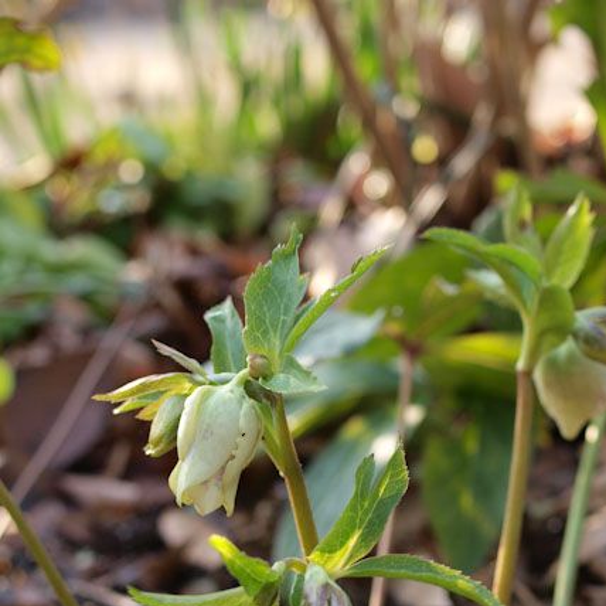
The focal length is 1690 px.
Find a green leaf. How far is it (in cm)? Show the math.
Pixel: (467, 479)
Edge pixels: (459, 568), (476, 394)
Size in the image = sqrt((476 - 459)^2 + (568 - 394)^2) = 175 px
Real size: about 9.4 cm
Depth = focal length * real size / size in the image = 1690 * 9.4 / 175 = 90.8 cm
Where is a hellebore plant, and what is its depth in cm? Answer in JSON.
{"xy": [559, 385], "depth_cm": 63.5}
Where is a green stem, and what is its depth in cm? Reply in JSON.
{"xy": [581, 506], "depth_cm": 76.9}
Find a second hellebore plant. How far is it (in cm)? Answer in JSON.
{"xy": [293, 588], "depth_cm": 54.3}
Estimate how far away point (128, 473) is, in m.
1.117
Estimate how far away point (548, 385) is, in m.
0.636
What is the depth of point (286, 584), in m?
0.546
